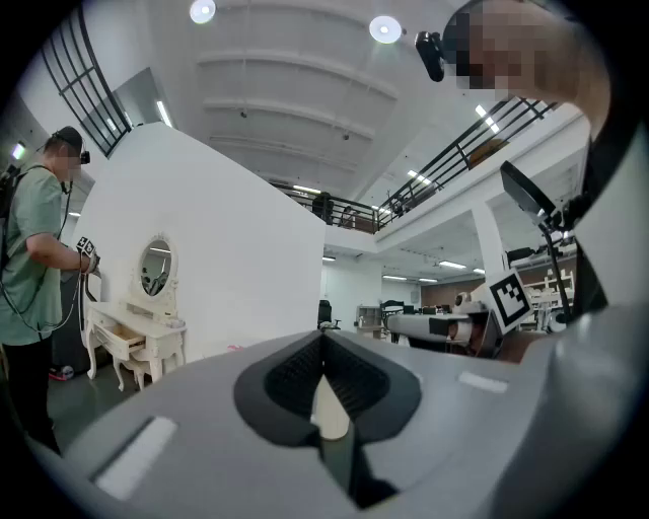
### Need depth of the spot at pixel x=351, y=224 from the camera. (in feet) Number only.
12.5

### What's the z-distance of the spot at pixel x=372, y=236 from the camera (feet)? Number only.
11.9

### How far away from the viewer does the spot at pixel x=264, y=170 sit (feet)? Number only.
17.8

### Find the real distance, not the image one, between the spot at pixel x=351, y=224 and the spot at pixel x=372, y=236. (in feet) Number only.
2.0

